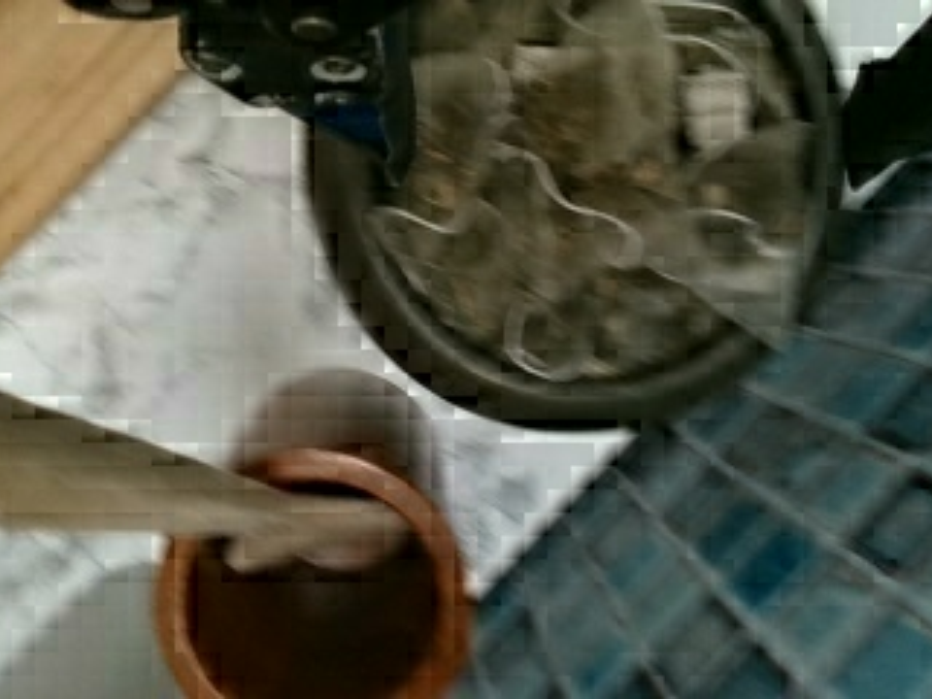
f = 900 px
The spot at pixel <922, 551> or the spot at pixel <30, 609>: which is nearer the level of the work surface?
the spot at pixel <30, 609>
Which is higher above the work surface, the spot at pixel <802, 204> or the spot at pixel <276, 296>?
the spot at pixel <802, 204>
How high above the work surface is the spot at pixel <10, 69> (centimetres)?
roughly 1.7 centimeters
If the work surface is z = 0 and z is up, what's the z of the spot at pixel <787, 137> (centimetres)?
roughly 16.0 centimeters
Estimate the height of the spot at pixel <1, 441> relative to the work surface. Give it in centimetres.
roughly 28.8 centimeters
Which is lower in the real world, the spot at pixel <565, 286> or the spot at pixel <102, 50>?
the spot at pixel <102, 50>
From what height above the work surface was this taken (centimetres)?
roughly 39.3 centimeters
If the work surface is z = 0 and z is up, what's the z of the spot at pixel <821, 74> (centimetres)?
roughly 14.1 centimeters
